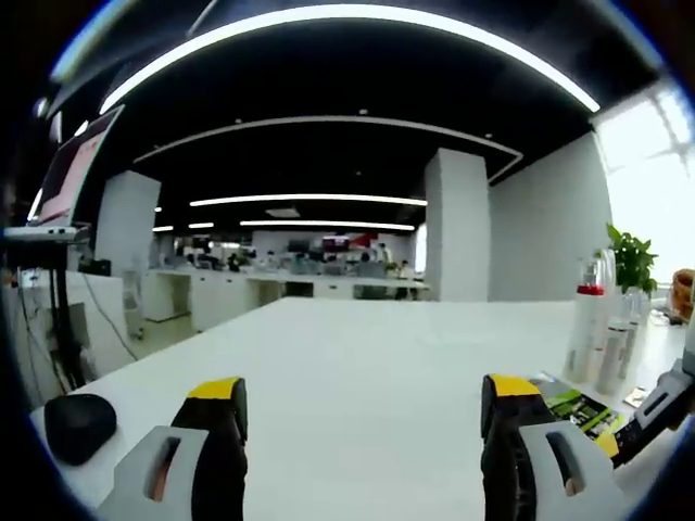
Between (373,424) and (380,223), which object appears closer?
(373,424)

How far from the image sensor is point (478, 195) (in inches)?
102.14

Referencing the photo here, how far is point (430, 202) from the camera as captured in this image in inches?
118.47

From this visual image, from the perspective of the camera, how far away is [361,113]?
2.10 meters

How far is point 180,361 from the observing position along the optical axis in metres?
0.23

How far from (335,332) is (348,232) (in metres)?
4.53

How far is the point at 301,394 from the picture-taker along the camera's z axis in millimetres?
220

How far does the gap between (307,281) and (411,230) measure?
328.4 centimetres

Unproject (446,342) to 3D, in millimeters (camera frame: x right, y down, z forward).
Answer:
(172, 133, 414)

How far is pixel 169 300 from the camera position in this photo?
7.796 ft

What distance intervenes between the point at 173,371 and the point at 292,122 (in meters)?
2.99

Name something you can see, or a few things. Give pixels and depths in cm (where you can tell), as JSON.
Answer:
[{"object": "black mouse", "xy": [78, 426]}, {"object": "white table", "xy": [358, 369], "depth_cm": 29.7}]

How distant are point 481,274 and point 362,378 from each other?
9.133 feet

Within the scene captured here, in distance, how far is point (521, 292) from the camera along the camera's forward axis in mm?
2608

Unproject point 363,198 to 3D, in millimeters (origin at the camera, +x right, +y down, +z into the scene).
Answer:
(87, -1529, 4438)

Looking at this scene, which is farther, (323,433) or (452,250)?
(452,250)

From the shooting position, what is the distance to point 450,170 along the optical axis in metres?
2.60
